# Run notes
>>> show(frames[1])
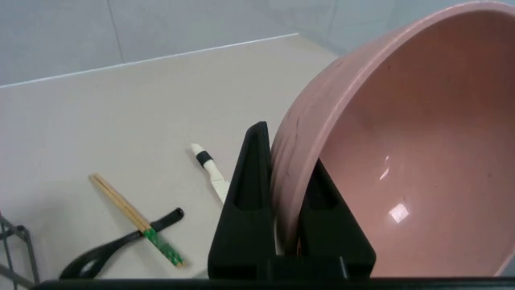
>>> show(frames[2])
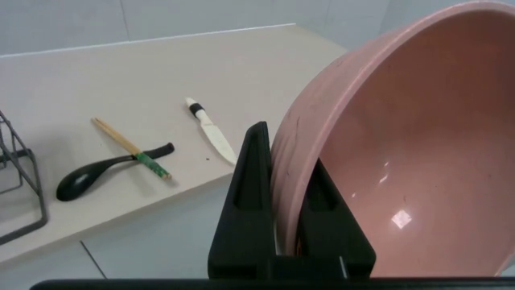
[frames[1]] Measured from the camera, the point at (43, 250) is 0.34 meters away.
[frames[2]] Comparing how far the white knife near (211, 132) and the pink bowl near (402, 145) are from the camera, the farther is the white knife.
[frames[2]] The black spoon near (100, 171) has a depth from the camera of 0.37 meters.
